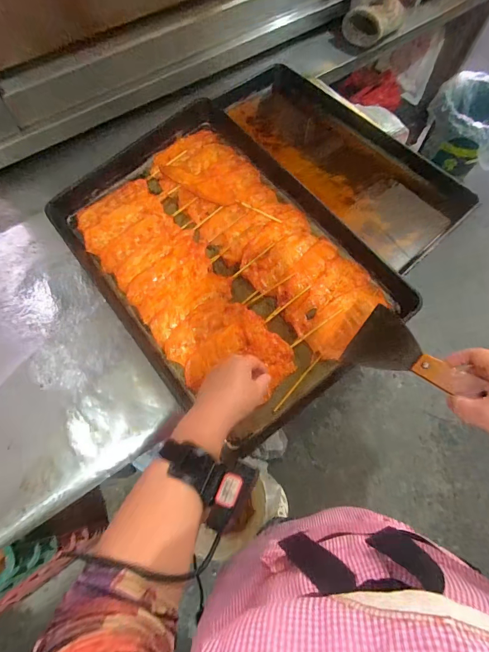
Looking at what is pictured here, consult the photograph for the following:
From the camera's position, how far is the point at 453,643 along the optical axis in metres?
0.19

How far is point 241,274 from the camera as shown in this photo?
0.63 meters

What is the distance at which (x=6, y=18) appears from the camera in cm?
66.0

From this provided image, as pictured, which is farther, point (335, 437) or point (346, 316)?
point (335, 437)

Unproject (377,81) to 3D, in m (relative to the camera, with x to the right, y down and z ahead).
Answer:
(0.568, -1.048, 1.488)

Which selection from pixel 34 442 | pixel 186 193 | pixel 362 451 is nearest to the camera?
pixel 34 442

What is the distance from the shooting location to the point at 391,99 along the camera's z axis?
1514 millimetres

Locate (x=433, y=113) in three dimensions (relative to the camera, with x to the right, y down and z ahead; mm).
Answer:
(816, -919, 1500)

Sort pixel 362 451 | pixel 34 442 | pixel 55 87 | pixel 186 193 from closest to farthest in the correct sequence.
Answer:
pixel 34 442 → pixel 186 193 → pixel 55 87 → pixel 362 451

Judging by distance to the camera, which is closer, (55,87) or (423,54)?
(55,87)

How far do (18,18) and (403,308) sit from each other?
0.91 m

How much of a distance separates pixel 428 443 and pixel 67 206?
53.72 inches

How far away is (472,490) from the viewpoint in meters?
1.20

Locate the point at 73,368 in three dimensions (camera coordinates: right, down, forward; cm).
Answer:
(-29.6, 7.4, 60.2)

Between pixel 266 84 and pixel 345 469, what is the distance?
121.1 centimetres

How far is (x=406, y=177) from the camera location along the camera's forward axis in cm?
77.2

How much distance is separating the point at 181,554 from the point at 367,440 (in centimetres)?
108.7

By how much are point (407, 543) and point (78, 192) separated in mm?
775

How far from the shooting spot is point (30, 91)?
0.75 metres

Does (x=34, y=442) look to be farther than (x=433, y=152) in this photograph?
No

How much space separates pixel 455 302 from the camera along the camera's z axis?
150.3 centimetres

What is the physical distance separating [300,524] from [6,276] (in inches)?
27.72

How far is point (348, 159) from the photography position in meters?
0.80
